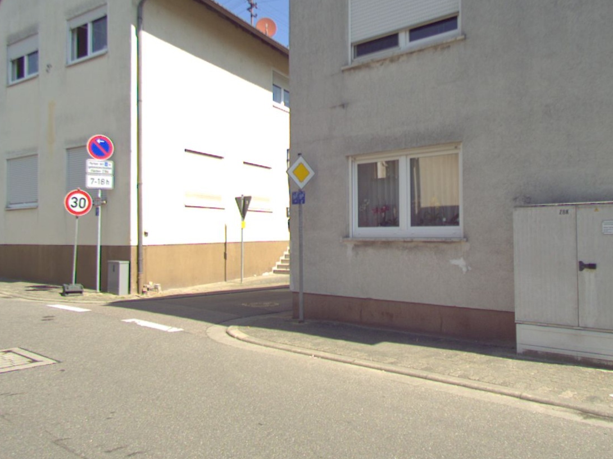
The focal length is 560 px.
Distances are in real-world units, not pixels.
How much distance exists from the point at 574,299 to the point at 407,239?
254 centimetres

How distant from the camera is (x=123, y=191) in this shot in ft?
45.2

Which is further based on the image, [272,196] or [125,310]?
[272,196]

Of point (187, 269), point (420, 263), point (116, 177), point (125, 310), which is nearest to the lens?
point (420, 263)

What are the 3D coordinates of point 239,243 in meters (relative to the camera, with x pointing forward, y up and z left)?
(18.01, -0.43, 2.11)

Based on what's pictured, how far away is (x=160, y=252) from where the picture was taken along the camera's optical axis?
14661 mm

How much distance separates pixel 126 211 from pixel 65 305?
2.71 meters

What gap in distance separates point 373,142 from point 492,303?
2.91 meters

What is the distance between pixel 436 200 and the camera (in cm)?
808

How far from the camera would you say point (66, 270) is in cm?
1545

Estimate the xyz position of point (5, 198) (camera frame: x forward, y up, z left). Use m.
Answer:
(17.79, 0.93, 9.24)

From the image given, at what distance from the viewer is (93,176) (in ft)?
45.2

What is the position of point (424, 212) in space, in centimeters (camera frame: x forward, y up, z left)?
(834, 25, -178)

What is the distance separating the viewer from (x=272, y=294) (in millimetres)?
14444

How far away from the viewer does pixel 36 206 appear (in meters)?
16.7

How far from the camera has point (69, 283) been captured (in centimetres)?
1541

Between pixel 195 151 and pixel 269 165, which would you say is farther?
pixel 269 165

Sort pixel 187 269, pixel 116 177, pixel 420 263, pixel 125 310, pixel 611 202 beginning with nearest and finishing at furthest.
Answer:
pixel 611 202, pixel 420 263, pixel 125 310, pixel 116 177, pixel 187 269

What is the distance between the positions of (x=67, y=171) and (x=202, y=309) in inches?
272

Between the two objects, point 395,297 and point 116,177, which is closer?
point 395,297

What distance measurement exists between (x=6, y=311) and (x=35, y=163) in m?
7.17

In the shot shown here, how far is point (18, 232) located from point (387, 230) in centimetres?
1305

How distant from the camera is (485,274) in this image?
7163mm
